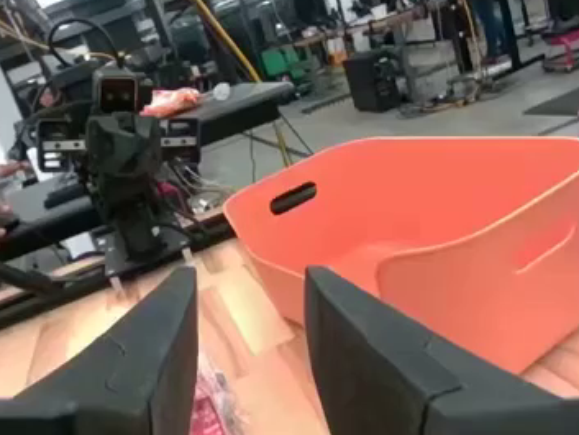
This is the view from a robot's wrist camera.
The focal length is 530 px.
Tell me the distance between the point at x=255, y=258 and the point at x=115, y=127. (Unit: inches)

9.5 in

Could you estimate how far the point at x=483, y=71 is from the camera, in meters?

4.166 m

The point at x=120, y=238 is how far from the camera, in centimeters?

73.6 cm

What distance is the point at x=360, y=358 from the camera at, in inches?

3.1 in

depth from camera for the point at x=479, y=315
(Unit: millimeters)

336 mm

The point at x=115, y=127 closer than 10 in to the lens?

no

